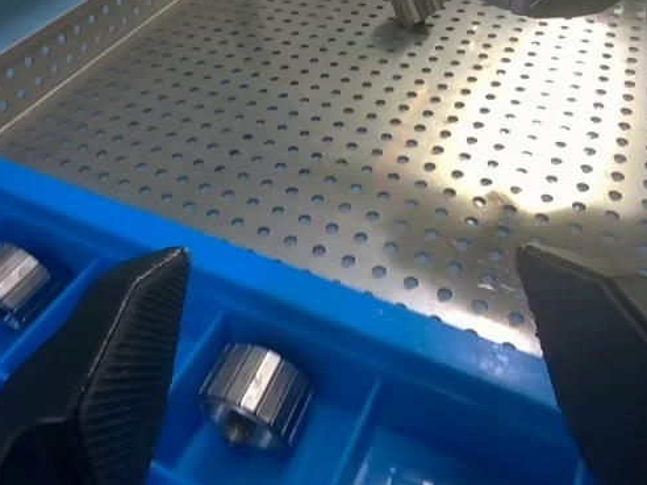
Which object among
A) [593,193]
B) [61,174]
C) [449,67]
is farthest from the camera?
[449,67]

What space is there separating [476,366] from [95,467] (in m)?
0.101

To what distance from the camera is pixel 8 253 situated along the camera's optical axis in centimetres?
19.4

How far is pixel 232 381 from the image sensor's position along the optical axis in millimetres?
159

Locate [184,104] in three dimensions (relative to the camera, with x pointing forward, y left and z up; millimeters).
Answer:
(328, 91, 90)

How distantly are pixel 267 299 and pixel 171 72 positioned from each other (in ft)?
0.851

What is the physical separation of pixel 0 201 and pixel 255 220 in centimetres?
11.2

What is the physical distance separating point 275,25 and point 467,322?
0.938ft

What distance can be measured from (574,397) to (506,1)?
0.168 m

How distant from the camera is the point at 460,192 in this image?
26.2 cm

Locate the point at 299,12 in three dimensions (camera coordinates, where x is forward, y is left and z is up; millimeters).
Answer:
(401, 20, 184)

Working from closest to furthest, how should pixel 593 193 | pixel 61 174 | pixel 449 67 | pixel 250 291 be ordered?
pixel 250 291 < pixel 593 193 < pixel 61 174 < pixel 449 67

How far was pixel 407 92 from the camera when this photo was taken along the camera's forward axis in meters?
0.321

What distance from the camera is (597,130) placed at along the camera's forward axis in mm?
289

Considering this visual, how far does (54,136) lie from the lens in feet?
1.033

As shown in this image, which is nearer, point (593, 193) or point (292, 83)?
point (593, 193)

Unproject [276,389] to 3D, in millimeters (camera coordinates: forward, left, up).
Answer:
(160, 15, -45)

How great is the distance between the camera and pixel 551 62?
13.27 inches

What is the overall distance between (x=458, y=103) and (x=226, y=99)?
14.6 cm

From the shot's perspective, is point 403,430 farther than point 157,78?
No

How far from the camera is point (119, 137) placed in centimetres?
31.2

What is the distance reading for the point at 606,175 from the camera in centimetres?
26.5
